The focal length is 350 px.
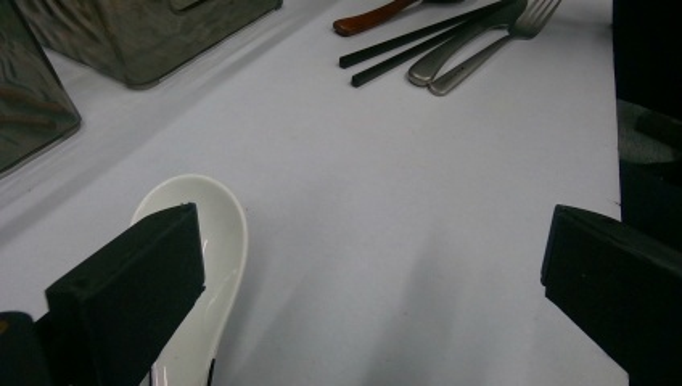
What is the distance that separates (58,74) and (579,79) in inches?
13.86

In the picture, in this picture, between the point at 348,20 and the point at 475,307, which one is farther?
the point at 348,20

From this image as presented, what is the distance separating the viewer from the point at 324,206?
0.165 m

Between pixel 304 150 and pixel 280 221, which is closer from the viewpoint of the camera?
pixel 280 221

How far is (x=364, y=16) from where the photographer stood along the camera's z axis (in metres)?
0.272

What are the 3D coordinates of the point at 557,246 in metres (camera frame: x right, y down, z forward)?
(0.048, 0.012, 0.077)

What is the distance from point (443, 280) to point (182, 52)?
0.644ft

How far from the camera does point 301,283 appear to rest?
140mm

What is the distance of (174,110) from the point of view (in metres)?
0.194

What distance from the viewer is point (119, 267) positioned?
57mm

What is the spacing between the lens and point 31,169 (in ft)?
0.520

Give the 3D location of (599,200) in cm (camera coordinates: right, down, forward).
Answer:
(14.1, 0.4, 18.9)

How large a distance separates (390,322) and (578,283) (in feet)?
0.250

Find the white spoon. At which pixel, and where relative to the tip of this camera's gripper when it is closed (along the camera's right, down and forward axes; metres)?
[214, 242], offset (-0.059, 0.011, 0.021)

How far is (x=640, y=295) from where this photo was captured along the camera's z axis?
0.200ft

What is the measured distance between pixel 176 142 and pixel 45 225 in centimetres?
6.5

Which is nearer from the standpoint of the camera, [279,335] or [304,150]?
[279,335]

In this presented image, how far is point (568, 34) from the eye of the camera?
31.0cm
